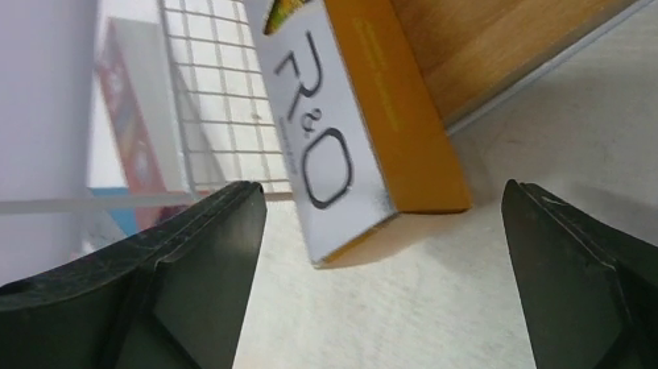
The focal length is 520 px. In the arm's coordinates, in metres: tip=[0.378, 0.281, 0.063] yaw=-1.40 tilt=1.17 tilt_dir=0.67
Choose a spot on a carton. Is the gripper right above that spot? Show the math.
Carton: pixel (372, 164)
Spot straight below the gripper: (397, 186)
Gap right in the image ≈ -0.005 m
Gap up in the image ≈ 0.007 m
Image right, in the arm's axes = (cos(yaw), sin(yaw)) = (cos(-1.40), sin(-1.40)) = (0.170, -0.985)
Image up, in the arm's axes = (-sin(yaw), cos(yaw)) = (0.985, 0.170)
Move = gap right · image right + gap up · image up = -0.005 · (0.170, -0.985) + 0.007 · (0.985, 0.170) = (0.006, 0.006) m
Goal = tip + move = (0.378, 0.281) + (0.006, 0.006) = (0.384, 0.287) m
Length of the move = √(0.006² + 0.006²) = 0.008 m
Lined up (within 0.02 m)? 0.008 < 0.02, so yes
